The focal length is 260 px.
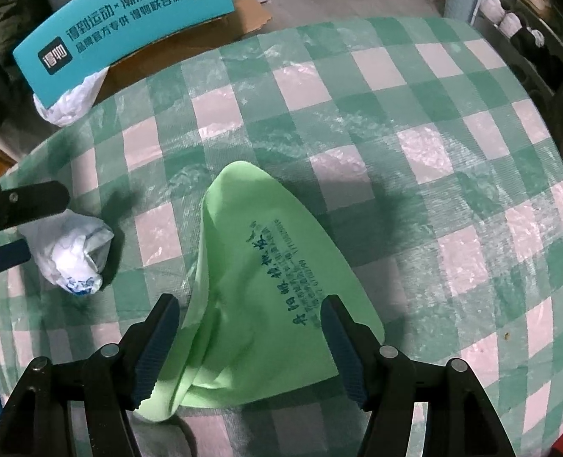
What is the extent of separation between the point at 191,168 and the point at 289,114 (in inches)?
2.84

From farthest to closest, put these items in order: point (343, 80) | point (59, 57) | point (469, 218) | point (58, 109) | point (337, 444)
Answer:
1. point (58, 109)
2. point (59, 57)
3. point (343, 80)
4. point (469, 218)
5. point (337, 444)

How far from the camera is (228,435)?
120 millimetres

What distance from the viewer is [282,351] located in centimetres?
12.8

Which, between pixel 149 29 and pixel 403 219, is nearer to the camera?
pixel 403 219

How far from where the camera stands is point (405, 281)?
0.13 m

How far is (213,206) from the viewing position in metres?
0.15

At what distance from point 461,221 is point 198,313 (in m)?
0.17

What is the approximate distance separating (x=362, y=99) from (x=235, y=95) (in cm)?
8.5

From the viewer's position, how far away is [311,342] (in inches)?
5.03

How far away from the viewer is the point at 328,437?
0.376 feet

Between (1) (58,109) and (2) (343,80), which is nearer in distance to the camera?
(2) (343,80)

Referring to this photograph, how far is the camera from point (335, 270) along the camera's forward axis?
0.448ft

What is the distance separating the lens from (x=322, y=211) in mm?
148

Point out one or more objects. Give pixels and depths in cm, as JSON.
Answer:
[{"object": "white bag", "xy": [71, 252], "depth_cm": 11.9}, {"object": "green bag", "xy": [257, 282], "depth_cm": 13.9}, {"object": "teal box", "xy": [122, 28], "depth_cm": 23.3}]

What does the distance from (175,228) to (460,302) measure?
0.595ft

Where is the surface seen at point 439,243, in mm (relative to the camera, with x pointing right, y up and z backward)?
(95, -8, -135)

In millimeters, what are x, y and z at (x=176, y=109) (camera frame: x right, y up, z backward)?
(-72, 86, -160)
